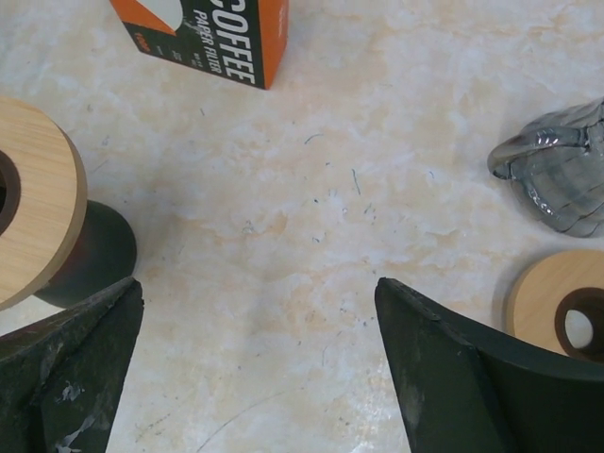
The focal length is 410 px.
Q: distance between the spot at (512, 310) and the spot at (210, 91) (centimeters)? 31.3 cm.
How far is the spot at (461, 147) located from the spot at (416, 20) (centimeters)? 13.7 cm.
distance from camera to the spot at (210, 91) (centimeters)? 37.5 cm.
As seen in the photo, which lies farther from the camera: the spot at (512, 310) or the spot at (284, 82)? The spot at (284, 82).
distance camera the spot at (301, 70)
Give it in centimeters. 38.5 cm.
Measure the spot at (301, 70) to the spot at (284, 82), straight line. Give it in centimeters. 2.1 cm.
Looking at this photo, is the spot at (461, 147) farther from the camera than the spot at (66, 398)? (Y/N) Y.
